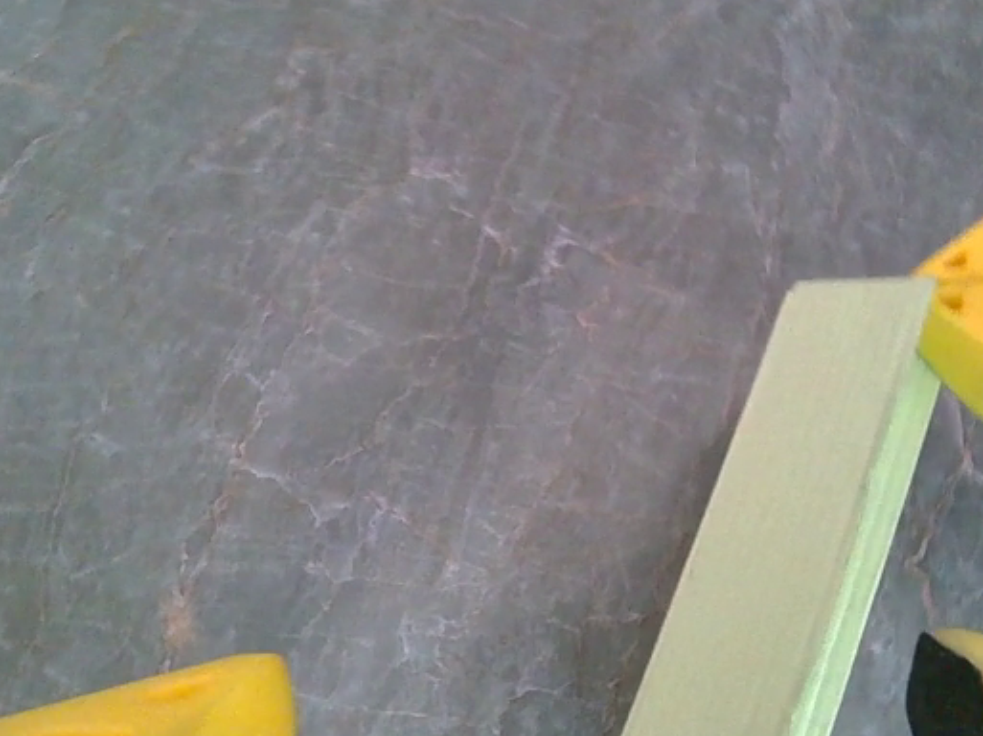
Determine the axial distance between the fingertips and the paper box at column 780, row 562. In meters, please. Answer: 0.072 meters
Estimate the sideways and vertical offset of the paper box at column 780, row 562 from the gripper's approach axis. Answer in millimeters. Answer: 43 millimeters right, then 41 millimeters down
